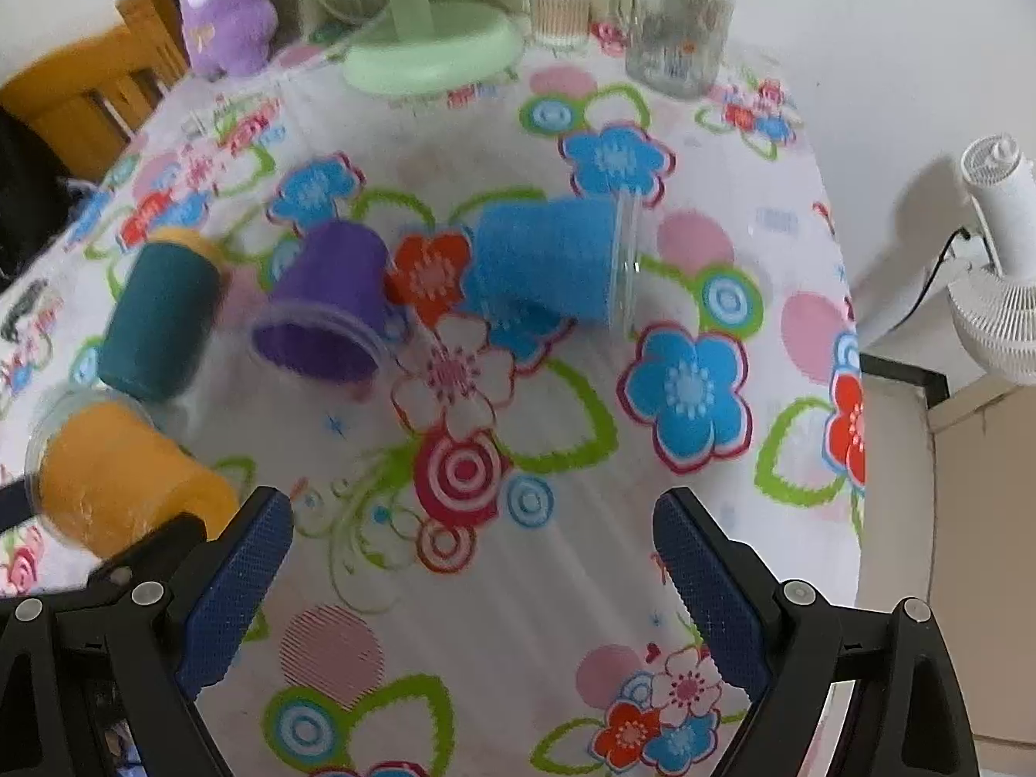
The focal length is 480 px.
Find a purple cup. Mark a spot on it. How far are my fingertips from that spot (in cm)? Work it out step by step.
Where the fingertips would meet: at (475, 493), depth ≈ 12.9 cm
Purple cup: at (329, 305), depth ≈ 20.3 cm
Ahead = object depth − fingertip depth = 20.3 − 12.9 = 7.4 cm
Right of the fingertips ≈ -6.4 cm
Down from the fingertips ≈ -6.1 cm
Distance = √(ahead² + right² + down²) = √(7.4² + (-6.4)² + (-6.1)²) = 11.5 cm
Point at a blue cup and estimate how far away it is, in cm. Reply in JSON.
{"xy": [549, 271], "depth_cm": 22.0}
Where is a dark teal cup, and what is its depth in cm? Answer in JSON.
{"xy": [159, 313], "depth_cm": 24.6}
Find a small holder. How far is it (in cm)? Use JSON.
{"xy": [557, 5], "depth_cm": 33.2}
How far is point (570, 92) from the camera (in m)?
0.342
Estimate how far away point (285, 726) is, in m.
0.188
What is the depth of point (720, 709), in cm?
16.9
